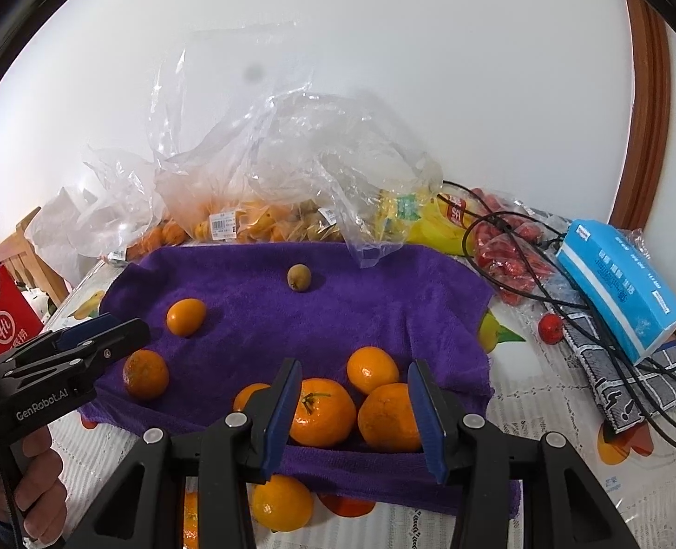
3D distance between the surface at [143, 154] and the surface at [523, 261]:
0.631 m
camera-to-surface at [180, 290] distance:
0.301 m
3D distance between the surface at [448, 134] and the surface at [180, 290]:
0.410 m
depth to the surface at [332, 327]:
0.241 m
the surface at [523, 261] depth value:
0.248 m
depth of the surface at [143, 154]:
0.423 m
